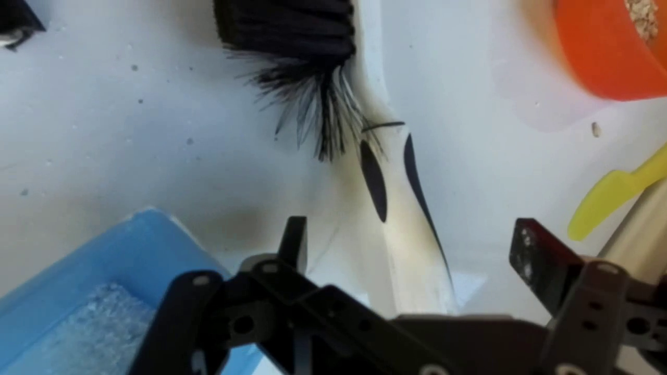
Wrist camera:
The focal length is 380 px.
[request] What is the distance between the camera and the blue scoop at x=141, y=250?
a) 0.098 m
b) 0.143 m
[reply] b
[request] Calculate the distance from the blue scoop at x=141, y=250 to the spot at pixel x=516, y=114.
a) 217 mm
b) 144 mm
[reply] a
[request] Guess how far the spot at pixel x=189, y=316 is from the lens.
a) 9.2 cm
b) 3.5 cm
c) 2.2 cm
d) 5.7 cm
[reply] a
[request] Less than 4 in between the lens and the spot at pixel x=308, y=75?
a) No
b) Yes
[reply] a
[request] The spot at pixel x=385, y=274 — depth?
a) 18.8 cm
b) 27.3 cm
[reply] a
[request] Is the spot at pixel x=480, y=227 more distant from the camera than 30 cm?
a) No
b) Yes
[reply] a
